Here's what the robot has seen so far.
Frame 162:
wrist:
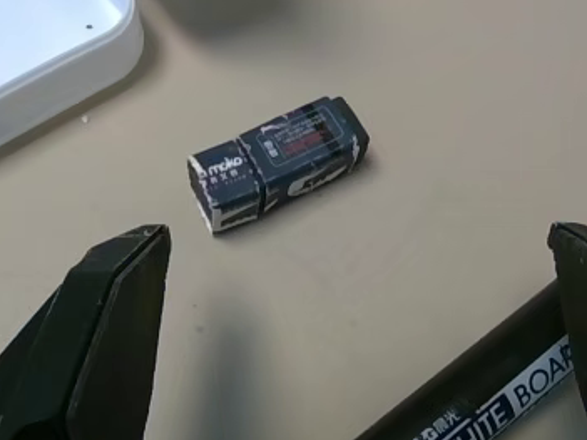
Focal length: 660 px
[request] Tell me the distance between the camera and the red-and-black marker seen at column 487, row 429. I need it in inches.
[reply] 5.5
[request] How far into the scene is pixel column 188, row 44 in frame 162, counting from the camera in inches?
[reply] 7.3
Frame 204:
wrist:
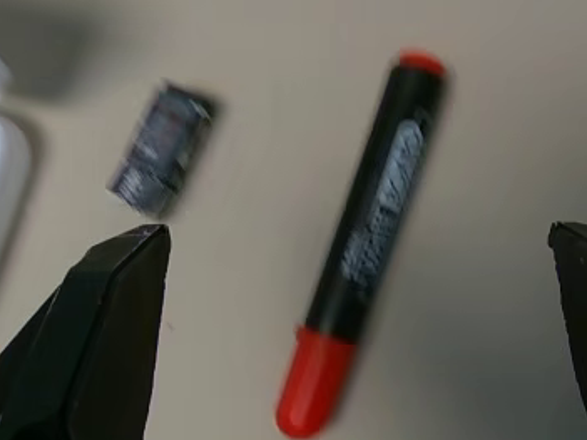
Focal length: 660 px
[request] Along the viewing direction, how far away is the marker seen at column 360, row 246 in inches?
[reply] 8.0
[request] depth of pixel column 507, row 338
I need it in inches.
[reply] 7.9
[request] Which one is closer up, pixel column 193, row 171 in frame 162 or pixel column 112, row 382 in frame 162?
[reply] pixel column 112, row 382 in frame 162
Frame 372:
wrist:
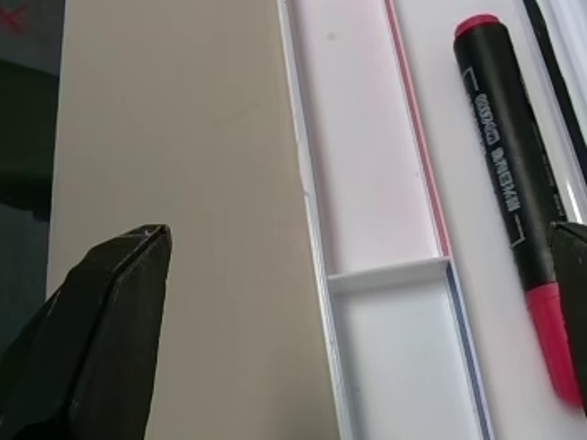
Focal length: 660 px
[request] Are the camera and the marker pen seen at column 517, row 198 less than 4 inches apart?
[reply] No
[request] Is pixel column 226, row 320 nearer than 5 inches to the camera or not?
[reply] No
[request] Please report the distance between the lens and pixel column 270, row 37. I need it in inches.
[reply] 9.4
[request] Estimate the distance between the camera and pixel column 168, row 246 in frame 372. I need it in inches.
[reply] 4.7
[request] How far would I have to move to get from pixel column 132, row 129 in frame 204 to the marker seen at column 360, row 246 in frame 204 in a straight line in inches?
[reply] 3.6
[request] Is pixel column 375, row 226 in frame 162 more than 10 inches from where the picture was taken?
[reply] No
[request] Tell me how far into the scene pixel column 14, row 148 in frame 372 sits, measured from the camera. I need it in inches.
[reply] 16.2
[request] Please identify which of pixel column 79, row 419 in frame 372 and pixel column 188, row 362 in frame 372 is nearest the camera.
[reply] pixel column 79, row 419 in frame 372
